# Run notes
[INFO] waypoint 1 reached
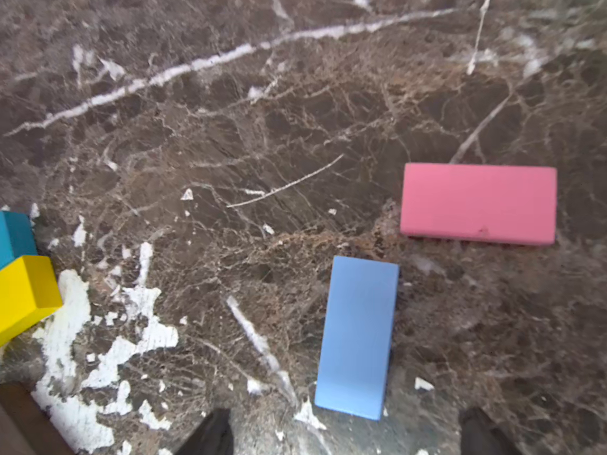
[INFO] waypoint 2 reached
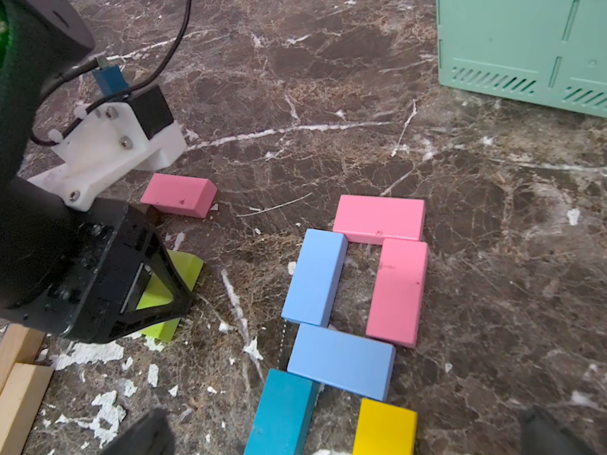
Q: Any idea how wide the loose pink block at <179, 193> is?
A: about 0.032 m
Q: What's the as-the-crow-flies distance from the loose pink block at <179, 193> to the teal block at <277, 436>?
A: about 0.198 m
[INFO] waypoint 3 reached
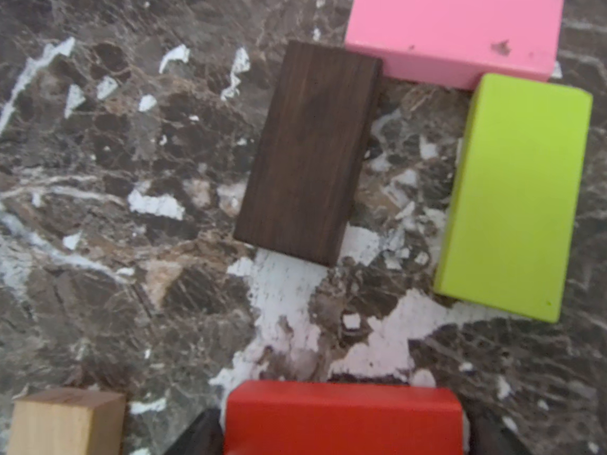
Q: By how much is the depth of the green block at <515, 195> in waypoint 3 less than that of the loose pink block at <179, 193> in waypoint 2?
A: 0.206 m
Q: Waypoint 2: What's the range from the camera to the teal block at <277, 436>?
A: about 0.202 m
